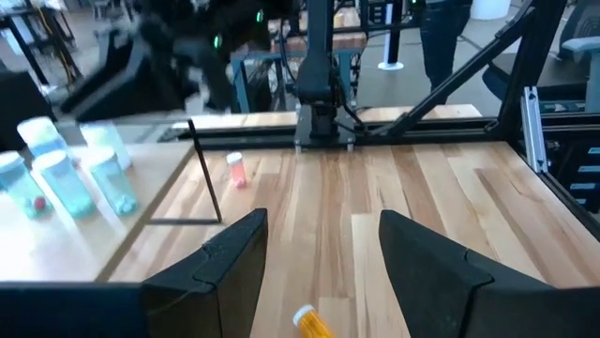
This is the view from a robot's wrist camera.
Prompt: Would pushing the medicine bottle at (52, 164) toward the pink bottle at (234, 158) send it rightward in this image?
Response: yes

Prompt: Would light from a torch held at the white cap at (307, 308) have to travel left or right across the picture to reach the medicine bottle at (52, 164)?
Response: left

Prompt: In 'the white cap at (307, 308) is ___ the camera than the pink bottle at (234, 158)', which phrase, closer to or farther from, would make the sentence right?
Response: closer to

